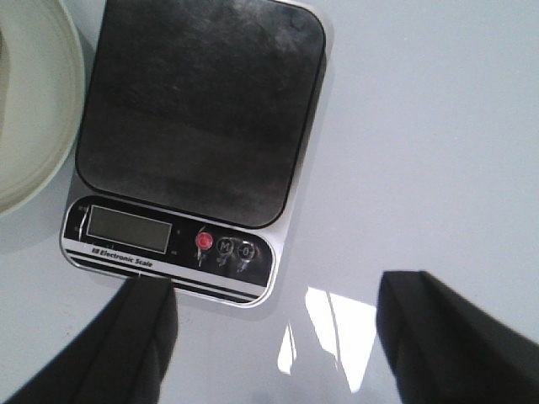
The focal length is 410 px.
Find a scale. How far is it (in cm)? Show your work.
Location: (205, 87)
Endpoints: (82, 117), (301, 162)
Size in pixels = sqrt((301 - 82)^2 + (162 - 117)^2) = 224 px
Physical size: about 14.0 cm
Depth = focal length * physical size / size in pixels = 410 * 14.0 / 224 = 25.6 cm
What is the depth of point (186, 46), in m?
0.259
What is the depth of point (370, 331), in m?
0.304
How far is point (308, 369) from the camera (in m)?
0.305
